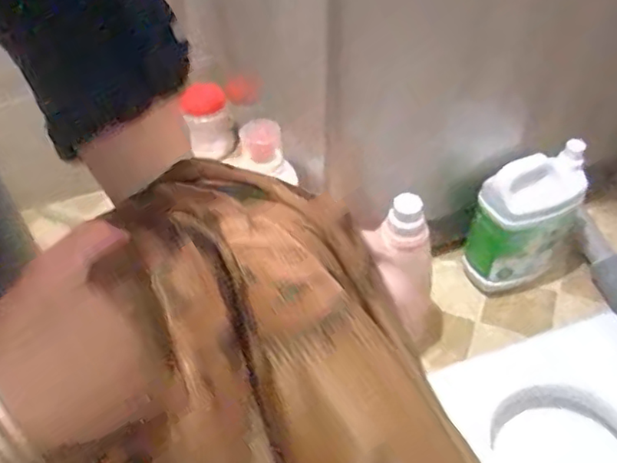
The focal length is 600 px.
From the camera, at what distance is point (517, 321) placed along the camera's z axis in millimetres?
954

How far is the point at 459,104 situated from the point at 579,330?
1.291 ft

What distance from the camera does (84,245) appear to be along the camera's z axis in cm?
25.5

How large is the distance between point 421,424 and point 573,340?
78.0 centimetres

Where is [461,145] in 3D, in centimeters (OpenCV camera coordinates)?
(24.7, -13.9, 99.8)

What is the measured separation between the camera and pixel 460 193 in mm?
1025

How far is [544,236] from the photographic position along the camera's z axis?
0.89m

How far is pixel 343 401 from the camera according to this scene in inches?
9.89

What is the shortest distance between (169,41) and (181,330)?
8.87 inches

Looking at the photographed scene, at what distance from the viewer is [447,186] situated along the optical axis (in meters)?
1.03

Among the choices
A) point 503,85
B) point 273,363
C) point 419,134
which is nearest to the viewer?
point 273,363

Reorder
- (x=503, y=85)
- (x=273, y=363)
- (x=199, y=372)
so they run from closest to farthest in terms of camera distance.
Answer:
(x=199, y=372), (x=273, y=363), (x=503, y=85)

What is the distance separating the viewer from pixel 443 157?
40.22 inches

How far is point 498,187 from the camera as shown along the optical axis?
0.85 meters

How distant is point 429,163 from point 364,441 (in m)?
0.83

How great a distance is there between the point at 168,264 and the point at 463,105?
0.83 metres

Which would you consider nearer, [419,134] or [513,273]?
[513,273]

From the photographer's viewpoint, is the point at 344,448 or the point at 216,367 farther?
the point at 344,448

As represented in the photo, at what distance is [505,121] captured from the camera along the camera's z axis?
3.099 ft

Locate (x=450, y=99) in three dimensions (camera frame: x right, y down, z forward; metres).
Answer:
(0.225, -0.210, 0.977)

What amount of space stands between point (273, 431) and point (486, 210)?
0.69 metres

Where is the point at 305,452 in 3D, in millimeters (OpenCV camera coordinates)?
(-1, 95, 257)

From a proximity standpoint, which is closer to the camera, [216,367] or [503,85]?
[216,367]
